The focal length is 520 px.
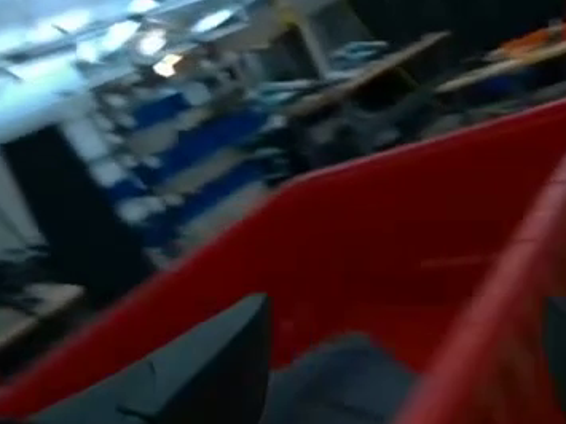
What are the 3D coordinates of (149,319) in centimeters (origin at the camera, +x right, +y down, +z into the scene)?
(-13.3, 11.0, 55.3)

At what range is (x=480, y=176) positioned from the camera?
1.645ft

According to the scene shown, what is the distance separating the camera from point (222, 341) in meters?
0.081

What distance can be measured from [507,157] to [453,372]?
1.135ft

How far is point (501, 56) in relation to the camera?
2848mm

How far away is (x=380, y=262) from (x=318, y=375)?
0.818 feet

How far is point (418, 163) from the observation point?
55.0cm

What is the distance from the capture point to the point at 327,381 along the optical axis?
0.420 m

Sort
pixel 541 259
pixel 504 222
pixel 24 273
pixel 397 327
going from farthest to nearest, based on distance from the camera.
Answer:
pixel 24 273
pixel 397 327
pixel 504 222
pixel 541 259

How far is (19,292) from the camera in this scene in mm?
2623

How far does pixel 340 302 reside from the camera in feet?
2.320

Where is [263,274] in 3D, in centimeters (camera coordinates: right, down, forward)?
(-2.1, 7.8, 64.9)

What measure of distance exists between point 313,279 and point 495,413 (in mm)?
498

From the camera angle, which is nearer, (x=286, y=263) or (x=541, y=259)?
(x=541, y=259)

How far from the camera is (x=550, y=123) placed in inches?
17.06

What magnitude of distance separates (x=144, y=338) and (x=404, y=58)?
3.197 m

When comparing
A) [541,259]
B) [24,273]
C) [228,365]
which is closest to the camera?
[228,365]

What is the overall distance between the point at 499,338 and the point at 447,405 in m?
0.044

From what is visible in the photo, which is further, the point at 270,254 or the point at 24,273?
the point at 24,273

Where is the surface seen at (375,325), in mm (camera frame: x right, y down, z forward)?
(118, 144, 641)

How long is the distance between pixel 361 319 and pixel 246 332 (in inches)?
24.03

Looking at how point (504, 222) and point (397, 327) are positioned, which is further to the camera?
point (397, 327)

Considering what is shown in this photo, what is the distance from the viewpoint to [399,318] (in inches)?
24.62
